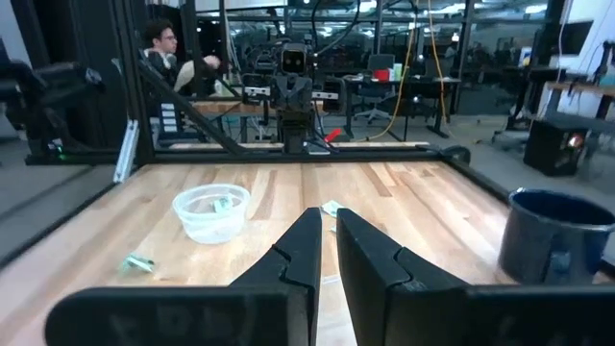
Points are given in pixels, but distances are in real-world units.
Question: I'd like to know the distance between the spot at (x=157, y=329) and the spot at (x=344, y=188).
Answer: 1.9 feet

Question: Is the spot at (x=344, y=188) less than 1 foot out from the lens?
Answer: nope

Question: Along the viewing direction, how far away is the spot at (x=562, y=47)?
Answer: 11.2 feet

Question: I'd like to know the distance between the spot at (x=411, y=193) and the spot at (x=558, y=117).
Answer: 11.5 feet

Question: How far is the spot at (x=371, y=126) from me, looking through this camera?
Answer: 12.9 feet

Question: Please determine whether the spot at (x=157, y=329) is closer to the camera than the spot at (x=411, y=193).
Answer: yep

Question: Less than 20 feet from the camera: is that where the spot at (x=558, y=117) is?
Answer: yep

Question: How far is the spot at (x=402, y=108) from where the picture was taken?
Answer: 12.2 feet

